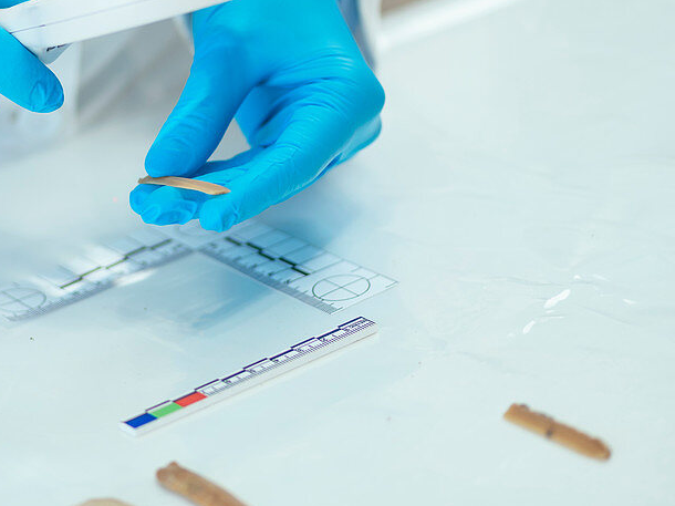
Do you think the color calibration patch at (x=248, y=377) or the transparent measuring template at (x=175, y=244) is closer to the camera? The color calibration patch
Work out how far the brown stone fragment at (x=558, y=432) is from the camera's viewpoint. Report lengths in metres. 0.427m
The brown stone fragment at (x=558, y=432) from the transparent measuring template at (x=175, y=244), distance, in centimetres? 18.1cm
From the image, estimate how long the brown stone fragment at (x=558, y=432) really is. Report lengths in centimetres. 3.3cm
